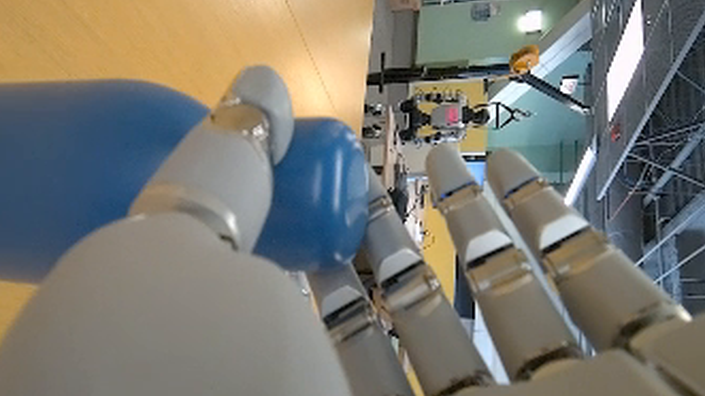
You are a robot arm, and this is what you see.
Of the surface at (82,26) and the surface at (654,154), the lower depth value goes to the surface at (82,26).
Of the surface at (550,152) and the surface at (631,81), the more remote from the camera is the surface at (550,152).
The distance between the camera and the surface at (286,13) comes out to 76 centimetres.
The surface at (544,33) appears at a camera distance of 558 centimetres.
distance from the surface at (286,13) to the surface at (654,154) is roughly 500 centimetres
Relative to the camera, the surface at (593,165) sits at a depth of 527 centimetres.
